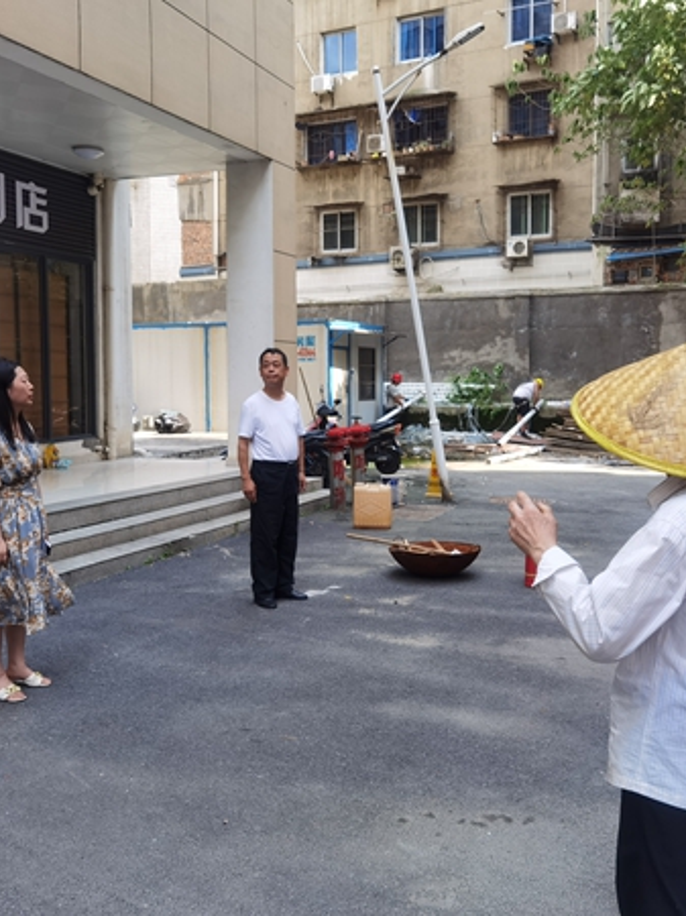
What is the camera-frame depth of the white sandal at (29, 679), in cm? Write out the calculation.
Edge pixels: (12, 681), (50, 679)
Real span across the line of sight ≈ 19.4 cm
Span in pixels = sqrt((50 - 12)^2 + (681 - 679)^2) = 38 px
Focal length ≈ 950 px
Distance = focal length * real span / span in pixels = 950 * 19.4 / 38 = 485.0 cm
